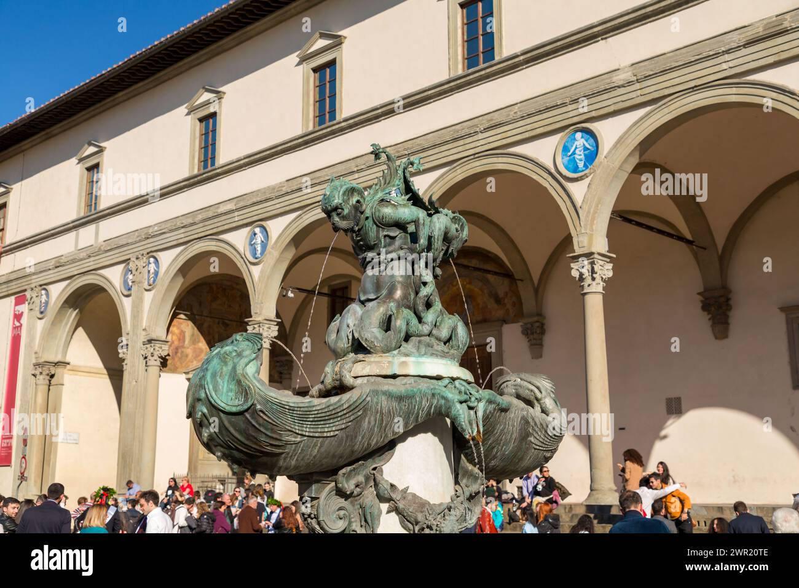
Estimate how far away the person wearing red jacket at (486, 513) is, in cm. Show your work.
Edge pixels: (483, 499), (487, 533)
Physical span ≈ 32.2 cm
Span in pixels = √((487 − 483)² + (533 − 499)²) = 34 px
Focal length ≈ 870 px
Distance from the camera = focal length × physical span ÷ span in pixels = 870 × 32.2 ÷ 34 = 823.9 cm
